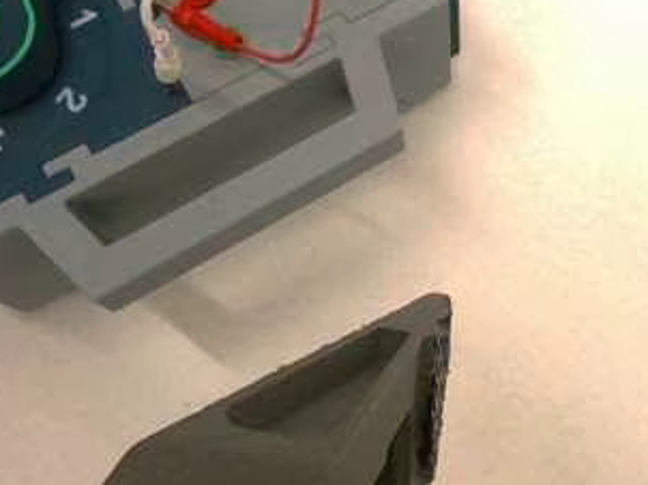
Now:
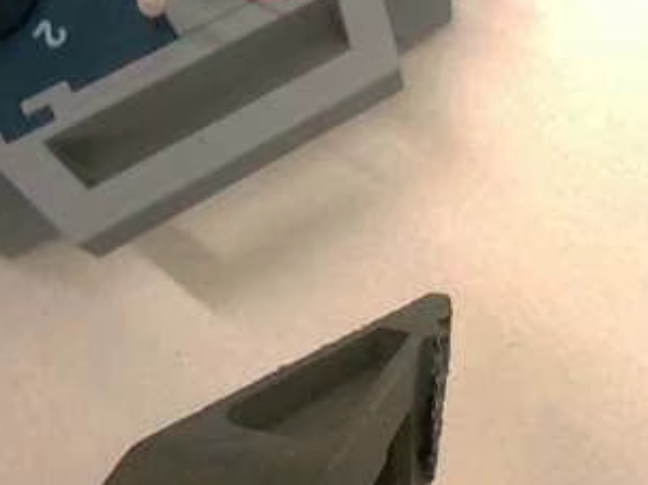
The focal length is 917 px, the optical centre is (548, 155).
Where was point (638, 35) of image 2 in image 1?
[630, 93]
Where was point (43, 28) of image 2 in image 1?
[65, 95]
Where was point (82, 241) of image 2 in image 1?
[98, 296]
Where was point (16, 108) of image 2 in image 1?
[38, 170]
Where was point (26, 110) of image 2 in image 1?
[48, 172]
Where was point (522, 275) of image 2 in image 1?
[520, 326]
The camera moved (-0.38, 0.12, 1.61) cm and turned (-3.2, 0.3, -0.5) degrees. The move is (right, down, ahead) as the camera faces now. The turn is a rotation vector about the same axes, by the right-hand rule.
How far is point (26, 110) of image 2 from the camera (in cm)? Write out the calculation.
Match in image 1: (48, 172)
Lens distortion: small
Corrected for the turn = (48, 172) rotated by (3.2, -0.3, 0.5) degrees = (42, 116)
Disparity in x = 42 - 26 = 16 px
Pixels from centre = 42 - 548 = -506 px
Depth = (focal length * move right - pixels from centre * move ahead) / disparity = (917 * (-0.38) - (-506) * 1.61) / 16 = (-348.46 - (-814.66)) / 16 = 466.2 / 16 = 29.1 cm
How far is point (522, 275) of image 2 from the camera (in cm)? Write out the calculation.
Match in image 1: (520, 326)
Lens distortion: small
Corrected for the turn = (520, 326) rotated by (3.2, -0.3, 0.5) degrees = (514, 273)
Disparity in x = 514 - 522 = -8 px, too small to triangulate
Estimated depth ≈ 37.6 cm
